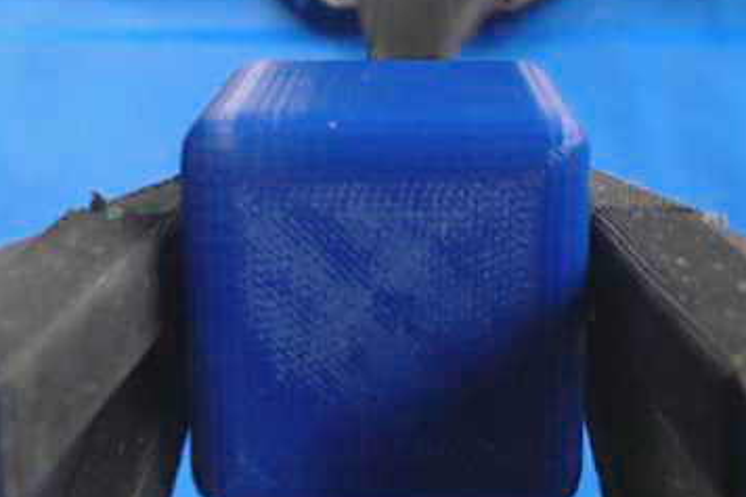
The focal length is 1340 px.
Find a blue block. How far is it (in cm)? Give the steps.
Location: (386, 214)
Opposite edges: (189, 286), (581, 286)
Size in the image = 581 - 189 = 392 px
Real size ≈ 3.3 cm
Depth = focal length × real size / size in the image = 1340 × 3.3 / 392 = 11.3 cm
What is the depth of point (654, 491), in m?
0.128
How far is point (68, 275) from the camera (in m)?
0.117
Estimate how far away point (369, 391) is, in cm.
11.2
